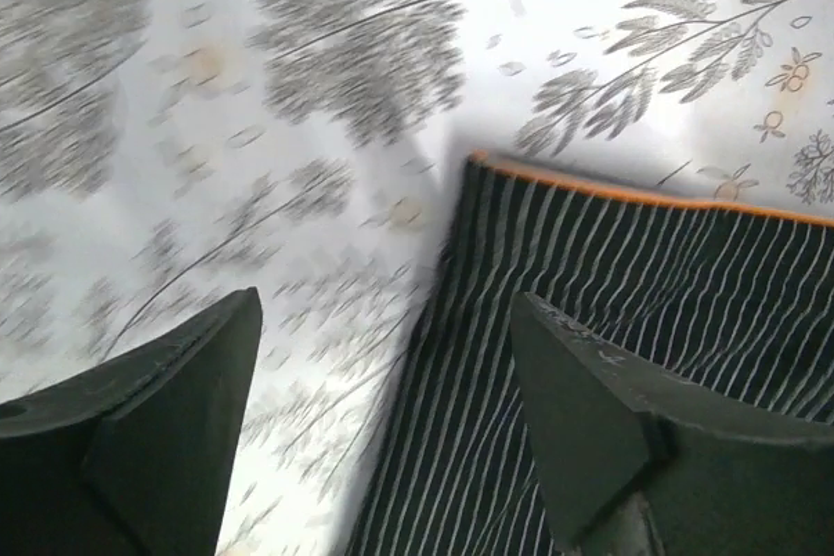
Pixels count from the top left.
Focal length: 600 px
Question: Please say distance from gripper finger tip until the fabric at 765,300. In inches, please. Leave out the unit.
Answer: 5.2

